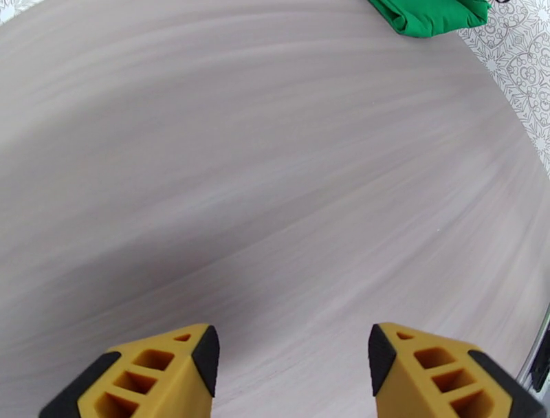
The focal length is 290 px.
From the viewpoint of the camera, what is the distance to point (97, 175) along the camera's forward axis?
0.155 meters

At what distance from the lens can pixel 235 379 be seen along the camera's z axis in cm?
14.1

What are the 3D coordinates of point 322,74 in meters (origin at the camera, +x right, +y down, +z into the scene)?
(0.038, -0.125, 0.255)

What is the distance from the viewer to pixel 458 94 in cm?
35.7

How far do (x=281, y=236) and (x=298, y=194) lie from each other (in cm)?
3.3

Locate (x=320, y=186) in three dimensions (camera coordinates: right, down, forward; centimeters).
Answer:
(2.6, -1.3, 20.6)

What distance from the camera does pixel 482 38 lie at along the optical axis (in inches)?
17.00

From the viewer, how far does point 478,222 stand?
26.1 centimetres

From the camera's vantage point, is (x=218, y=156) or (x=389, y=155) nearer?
(x=218, y=156)

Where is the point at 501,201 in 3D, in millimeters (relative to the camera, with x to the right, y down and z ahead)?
(291, -5, 298)

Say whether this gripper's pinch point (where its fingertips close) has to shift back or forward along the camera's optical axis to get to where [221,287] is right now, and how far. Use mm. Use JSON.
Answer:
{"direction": "forward", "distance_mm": 69}

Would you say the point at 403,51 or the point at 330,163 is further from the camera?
the point at 403,51

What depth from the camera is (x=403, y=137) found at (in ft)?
0.855

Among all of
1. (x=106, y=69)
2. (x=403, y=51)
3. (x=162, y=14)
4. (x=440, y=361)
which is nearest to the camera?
(x=440, y=361)

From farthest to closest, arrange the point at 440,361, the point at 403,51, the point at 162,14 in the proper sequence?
the point at 403,51
the point at 162,14
the point at 440,361

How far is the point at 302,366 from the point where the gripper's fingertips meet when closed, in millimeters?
83

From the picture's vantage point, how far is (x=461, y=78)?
1.282 feet

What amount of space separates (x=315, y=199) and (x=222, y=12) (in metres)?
0.225

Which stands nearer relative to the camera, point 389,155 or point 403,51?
point 389,155

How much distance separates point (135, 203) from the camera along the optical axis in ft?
0.521

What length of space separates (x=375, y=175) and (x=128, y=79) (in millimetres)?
216

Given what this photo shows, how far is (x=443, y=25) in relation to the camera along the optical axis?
14.76 inches

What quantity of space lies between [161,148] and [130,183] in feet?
0.103

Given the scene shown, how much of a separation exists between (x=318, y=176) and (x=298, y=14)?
225 mm

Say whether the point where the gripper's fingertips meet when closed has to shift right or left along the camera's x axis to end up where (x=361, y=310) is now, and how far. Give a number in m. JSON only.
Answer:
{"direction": "right", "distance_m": 0.050}

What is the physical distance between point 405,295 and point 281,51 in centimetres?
24.2

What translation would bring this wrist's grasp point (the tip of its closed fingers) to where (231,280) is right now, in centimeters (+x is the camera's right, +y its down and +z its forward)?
(-3.2, -0.4, 7.2)
